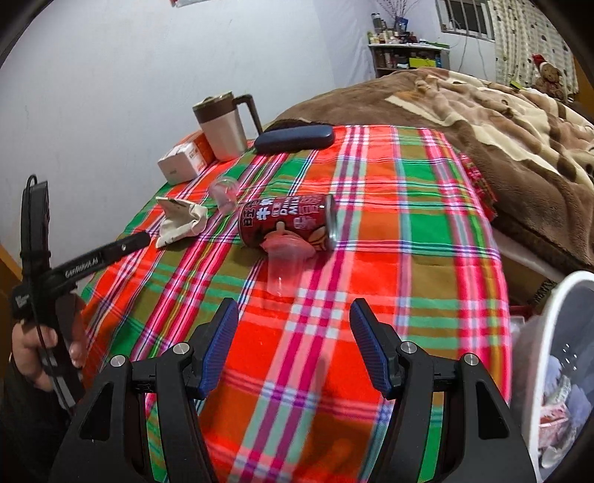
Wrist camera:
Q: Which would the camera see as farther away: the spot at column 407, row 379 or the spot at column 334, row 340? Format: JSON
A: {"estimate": "spot at column 334, row 340"}
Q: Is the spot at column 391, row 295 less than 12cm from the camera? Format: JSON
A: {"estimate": false}
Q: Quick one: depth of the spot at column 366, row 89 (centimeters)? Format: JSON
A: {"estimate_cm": 56.6}
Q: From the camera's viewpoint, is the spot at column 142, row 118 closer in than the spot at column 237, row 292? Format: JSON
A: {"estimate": false}
